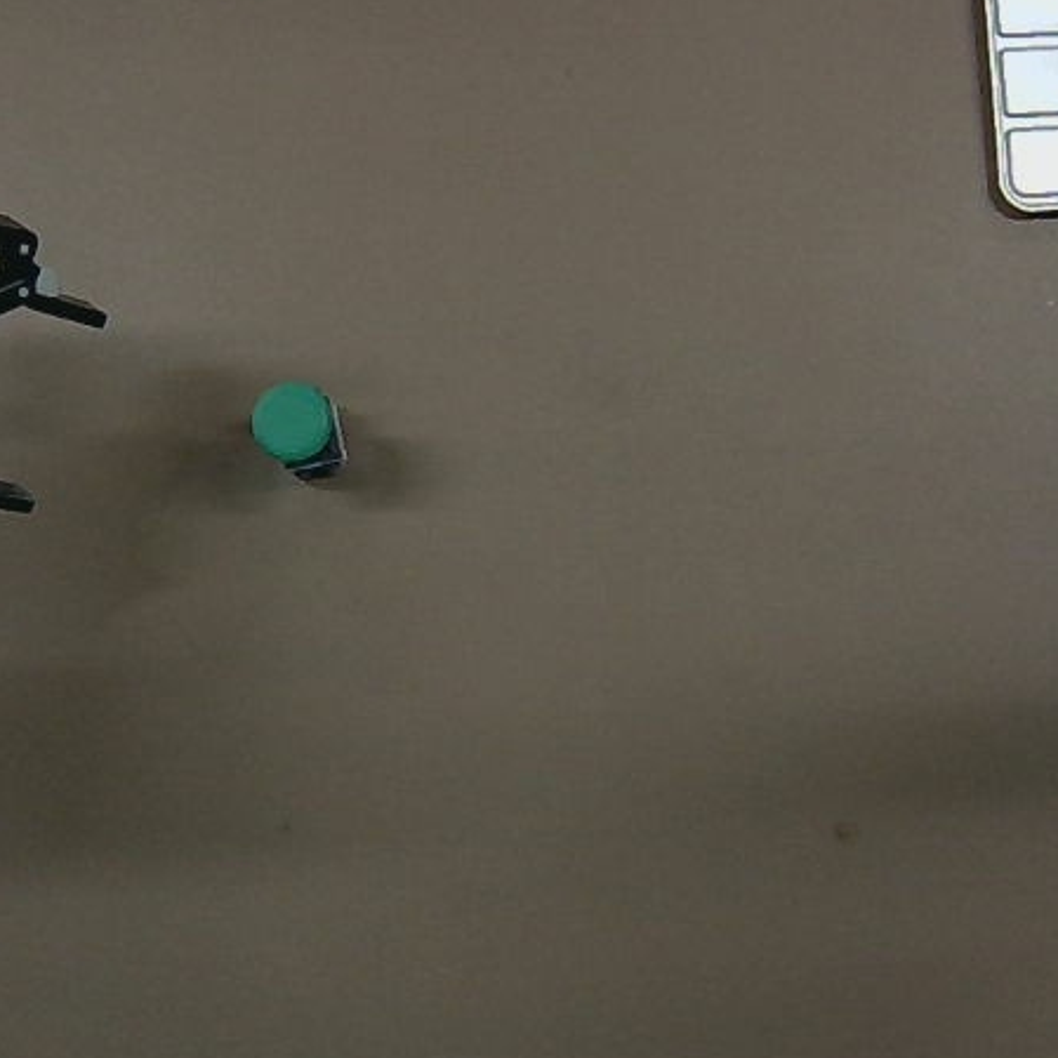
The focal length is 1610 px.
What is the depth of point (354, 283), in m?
0.857
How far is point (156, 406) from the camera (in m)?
0.851
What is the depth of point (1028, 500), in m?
0.850
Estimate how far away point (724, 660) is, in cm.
84.4
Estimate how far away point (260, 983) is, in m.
0.831
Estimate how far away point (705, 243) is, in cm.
86.6
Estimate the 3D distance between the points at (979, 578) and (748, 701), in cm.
13.8
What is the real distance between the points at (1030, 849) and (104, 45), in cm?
65.4
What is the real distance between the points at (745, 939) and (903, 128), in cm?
43.9
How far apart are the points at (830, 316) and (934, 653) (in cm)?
18.6
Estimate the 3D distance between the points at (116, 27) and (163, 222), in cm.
11.2
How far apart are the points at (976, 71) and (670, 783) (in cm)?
41.7
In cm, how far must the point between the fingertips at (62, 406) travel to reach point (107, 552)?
12.5
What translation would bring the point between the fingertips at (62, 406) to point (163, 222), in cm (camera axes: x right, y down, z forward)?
1.7, -10.4, 12.2
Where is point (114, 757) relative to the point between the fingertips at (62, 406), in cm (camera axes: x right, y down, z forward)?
-0.2, 17.9, 9.5
